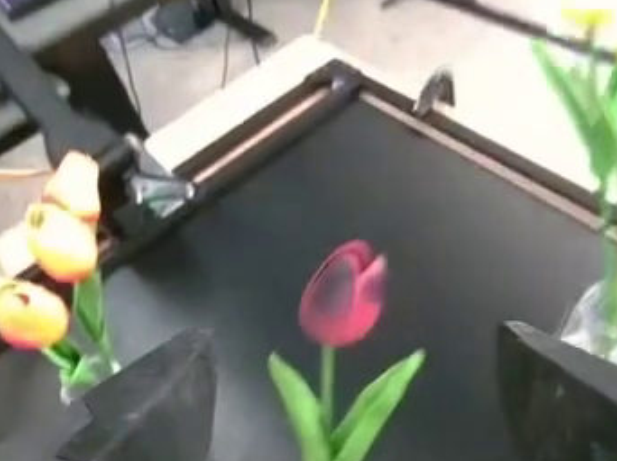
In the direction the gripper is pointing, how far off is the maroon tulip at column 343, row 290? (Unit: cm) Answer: 12.6 cm
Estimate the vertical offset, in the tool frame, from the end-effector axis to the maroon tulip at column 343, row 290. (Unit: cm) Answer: 4.6 cm down
